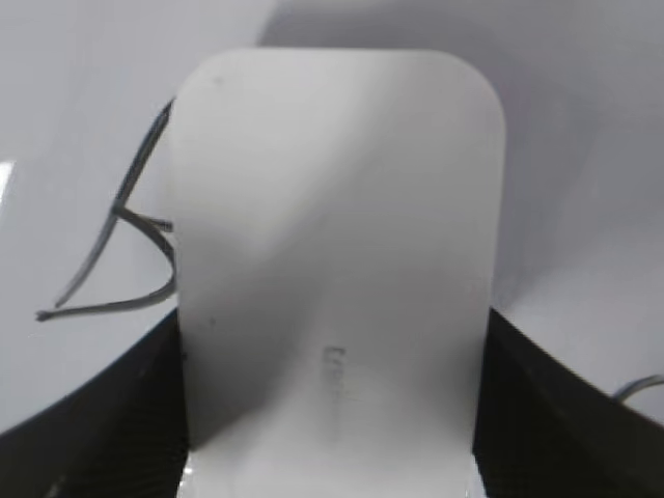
Estimate depth: the point at (x=172, y=29). [metres]
~0.144 m

Would you say the point at (x=100, y=436) is behind the point at (x=282, y=158), depth-wise, from the camera's view? Answer yes or no.
no

Tell me how far into the scene the point at (x=19, y=116) sits, measured from the camera. [metres]
~0.151 m

I want to know how far the point at (x=414, y=191) is from the camera. [metres]
~0.095 m

